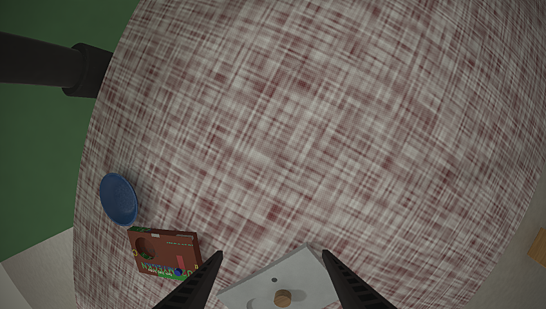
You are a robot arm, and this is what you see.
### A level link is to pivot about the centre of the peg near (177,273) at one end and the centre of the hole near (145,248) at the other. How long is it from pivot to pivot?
Approximately 2 inches.

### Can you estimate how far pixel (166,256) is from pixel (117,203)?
Approximately 4 inches.

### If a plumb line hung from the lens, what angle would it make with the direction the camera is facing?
Approximately 10°.

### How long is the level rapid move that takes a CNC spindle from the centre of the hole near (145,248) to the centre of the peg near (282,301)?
Approximately 8 inches.

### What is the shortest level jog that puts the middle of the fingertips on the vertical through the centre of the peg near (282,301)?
Approximately 5 inches.

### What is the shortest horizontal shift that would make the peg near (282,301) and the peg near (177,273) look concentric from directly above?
Approximately 6 inches.

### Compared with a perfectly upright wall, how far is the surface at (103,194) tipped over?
Approximately 38°.

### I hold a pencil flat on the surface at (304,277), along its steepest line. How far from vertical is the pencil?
Approximately 90°.

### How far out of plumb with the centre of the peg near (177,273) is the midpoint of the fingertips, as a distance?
Approximately 7 inches.

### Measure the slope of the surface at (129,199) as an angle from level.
Approximately 0°.

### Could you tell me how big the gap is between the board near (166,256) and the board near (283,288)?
Approximately 1 inch.

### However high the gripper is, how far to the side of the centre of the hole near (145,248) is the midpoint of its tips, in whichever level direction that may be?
Approximately 8 inches.

